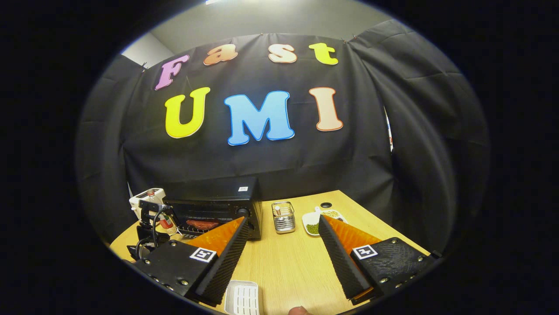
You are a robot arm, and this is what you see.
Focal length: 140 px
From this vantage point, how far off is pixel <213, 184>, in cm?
50.0 cm
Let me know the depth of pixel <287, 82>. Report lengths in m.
0.674 m
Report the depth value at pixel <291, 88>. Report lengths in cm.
67.9 cm
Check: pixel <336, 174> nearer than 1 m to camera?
Yes
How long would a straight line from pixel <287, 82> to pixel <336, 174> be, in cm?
64.3 cm
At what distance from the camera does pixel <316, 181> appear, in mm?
733 mm
